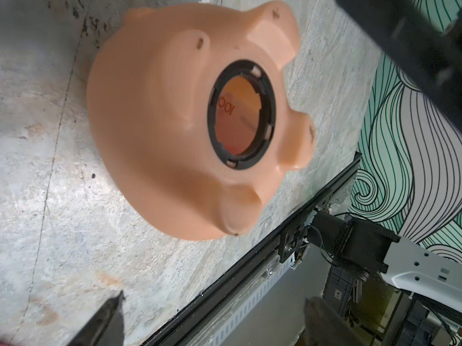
Distance from the jaw tips to the peach piggy bank located at (202, 136) along the approach axis? (Unit: mm) Return JSON.
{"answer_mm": 30}

From what the wrist cam shows, up or down to be dead-on the peach piggy bank located at (202, 136)? Return JSON.
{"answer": "up"}

